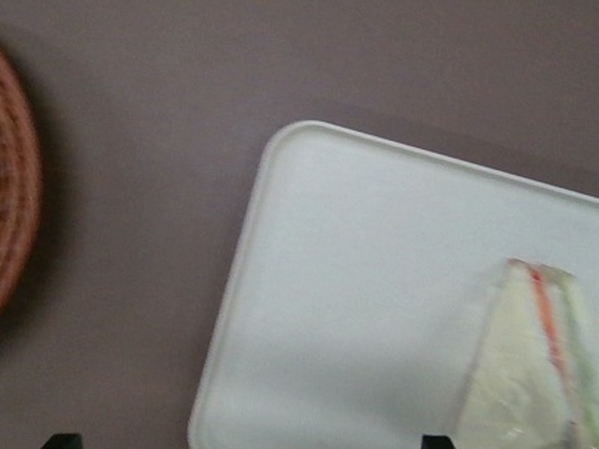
The distance from the camera to the point at (535, 342) is 15.4 inches.
From the lens, the point at (160, 373) is about 16.3 inches away.
The z-distance from the camera to the point at (564, 347) is 15.5 inches.
The real-world distance between the point at (535, 342) and the point at (438, 423) is approximately 3.5 inches.
From the lens, the point at (59, 348) is about 16.5 inches away.
The point at (19, 103) appears at a camera distance of 14.7 inches.
